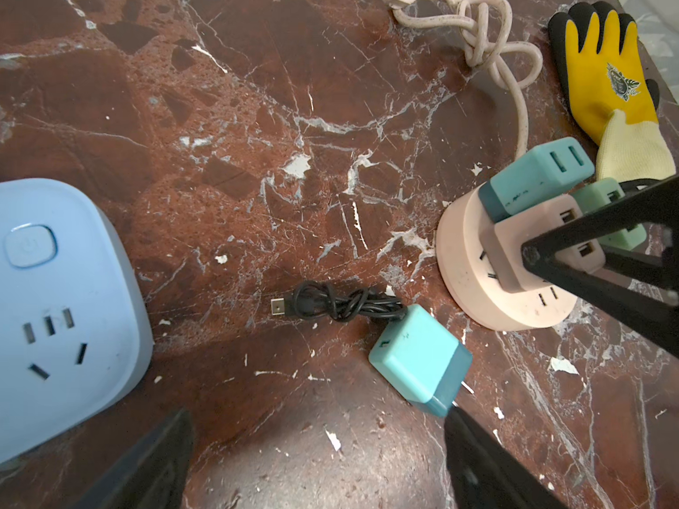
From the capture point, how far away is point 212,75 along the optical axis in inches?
7.60

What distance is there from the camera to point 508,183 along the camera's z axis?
0.632 ft

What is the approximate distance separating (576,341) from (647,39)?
524 millimetres

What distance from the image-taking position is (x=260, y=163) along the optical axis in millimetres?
190

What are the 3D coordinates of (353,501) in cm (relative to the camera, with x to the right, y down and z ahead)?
(0.7, 12.4, 15.9)

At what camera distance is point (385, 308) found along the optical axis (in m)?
0.171

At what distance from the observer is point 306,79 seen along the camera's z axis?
0.726ft

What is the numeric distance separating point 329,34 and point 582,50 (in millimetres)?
293

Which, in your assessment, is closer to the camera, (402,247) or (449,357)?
(449,357)

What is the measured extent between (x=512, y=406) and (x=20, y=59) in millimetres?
361

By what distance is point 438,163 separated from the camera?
0.813 feet

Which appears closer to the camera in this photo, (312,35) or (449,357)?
(449,357)

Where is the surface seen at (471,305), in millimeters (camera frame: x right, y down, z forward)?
(88, 32, 207)

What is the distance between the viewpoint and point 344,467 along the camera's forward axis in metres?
0.162

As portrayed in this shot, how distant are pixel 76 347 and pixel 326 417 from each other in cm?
12.2

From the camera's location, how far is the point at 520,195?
0.189 metres

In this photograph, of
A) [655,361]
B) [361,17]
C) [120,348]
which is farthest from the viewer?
[655,361]
